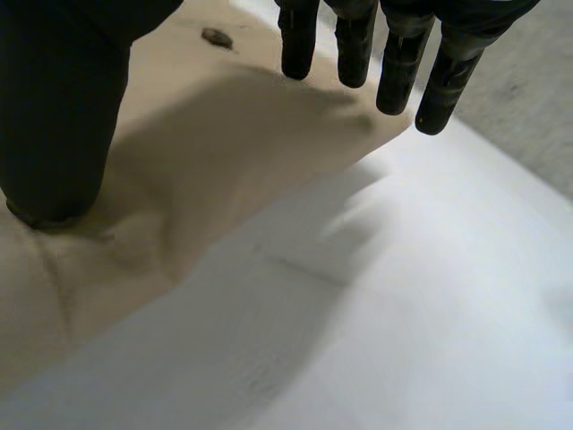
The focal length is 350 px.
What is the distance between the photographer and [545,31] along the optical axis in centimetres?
47.1

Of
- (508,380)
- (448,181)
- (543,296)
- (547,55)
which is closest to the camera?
(508,380)

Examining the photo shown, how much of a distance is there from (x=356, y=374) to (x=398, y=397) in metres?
0.020

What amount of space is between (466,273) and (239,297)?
16.3cm

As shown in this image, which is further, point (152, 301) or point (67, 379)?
point (152, 301)

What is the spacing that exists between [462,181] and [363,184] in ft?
0.513

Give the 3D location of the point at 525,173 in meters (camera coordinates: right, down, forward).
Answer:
(0.353, -0.057, 0.509)

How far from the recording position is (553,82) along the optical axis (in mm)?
481

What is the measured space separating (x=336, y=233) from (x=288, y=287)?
5.5 cm

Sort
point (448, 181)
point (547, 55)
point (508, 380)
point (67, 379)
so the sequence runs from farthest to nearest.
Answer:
1. point (547, 55)
2. point (448, 181)
3. point (508, 380)
4. point (67, 379)

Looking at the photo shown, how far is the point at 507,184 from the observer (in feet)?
1.384

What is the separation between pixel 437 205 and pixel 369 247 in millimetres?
112

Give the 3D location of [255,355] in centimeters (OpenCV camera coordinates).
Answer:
(-1.0, 5.2, 12.8)

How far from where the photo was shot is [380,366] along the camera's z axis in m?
0.148

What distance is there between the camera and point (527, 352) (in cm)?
19.9

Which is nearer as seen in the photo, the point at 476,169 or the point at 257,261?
the point at 257,261

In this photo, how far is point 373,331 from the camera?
0.160m

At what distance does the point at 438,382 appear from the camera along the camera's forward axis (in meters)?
0.155

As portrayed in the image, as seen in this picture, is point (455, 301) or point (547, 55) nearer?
point (455, 301)

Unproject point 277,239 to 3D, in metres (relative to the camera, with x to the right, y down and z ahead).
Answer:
(-0.003, 0.014, 0.176)

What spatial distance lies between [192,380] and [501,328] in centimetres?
18.2

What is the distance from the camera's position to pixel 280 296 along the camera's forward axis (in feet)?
0.497

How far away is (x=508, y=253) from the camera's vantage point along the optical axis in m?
0.281
